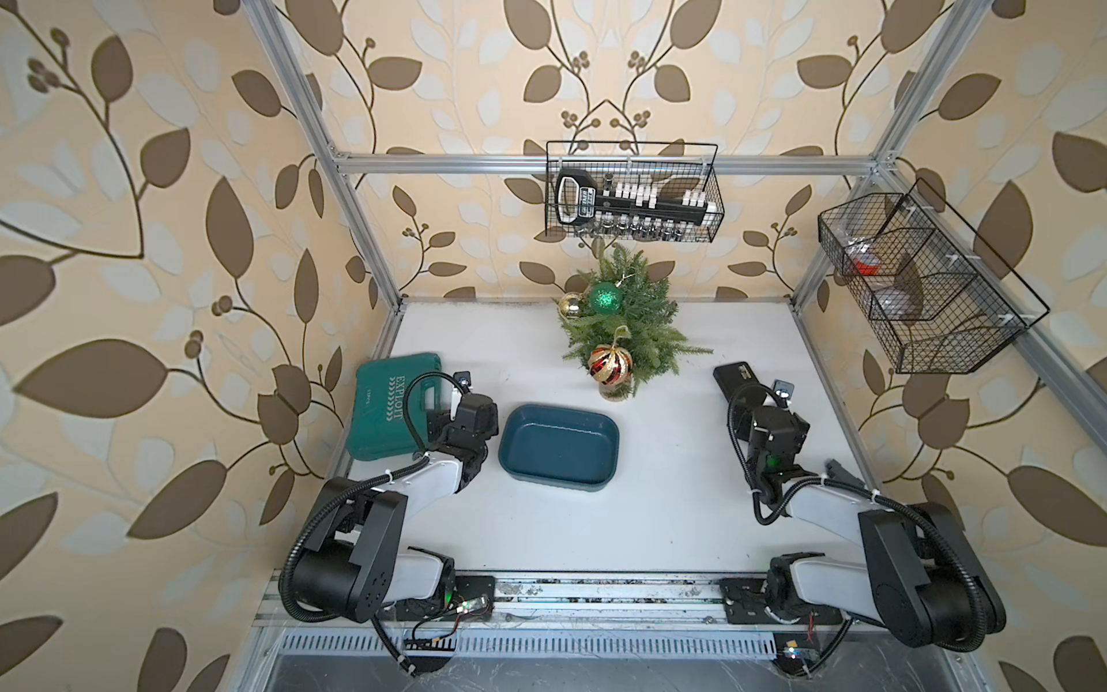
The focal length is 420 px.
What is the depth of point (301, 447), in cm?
86.0
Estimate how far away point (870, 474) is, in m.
0.956
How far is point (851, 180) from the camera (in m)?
0.981
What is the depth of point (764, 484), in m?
0.687
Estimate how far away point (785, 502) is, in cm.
64.1
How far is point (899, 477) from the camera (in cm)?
89.5
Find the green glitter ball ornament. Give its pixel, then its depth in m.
(606, 298), 0.718 m
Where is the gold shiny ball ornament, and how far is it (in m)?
(571, 305), 0.798 m
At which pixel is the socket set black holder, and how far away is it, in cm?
(578, 200), 86.8 cm
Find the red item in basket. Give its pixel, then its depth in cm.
(866, 264), 82.7 cm
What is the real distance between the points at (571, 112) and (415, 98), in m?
0.312
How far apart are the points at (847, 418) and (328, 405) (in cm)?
123.8
